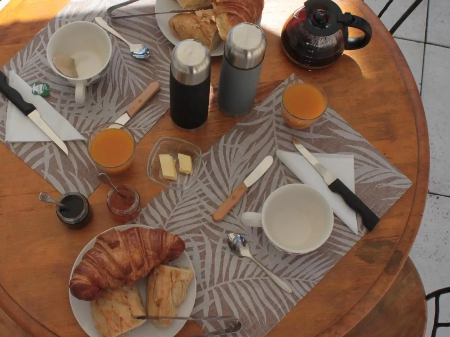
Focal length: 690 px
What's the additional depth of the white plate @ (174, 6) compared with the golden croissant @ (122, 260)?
~10.4 inches.
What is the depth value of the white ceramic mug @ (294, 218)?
~46.5 inches.
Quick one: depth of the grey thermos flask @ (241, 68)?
~45.0 inches.
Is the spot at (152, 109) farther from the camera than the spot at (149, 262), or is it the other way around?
The spot at (152, 109).
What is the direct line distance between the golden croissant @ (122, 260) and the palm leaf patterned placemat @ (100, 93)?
~13.7 inches.
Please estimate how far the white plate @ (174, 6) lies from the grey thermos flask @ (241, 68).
~11.2 inches.
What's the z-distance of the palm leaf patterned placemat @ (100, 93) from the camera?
~50.9 inches.
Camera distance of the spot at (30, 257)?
~45.7 inches.
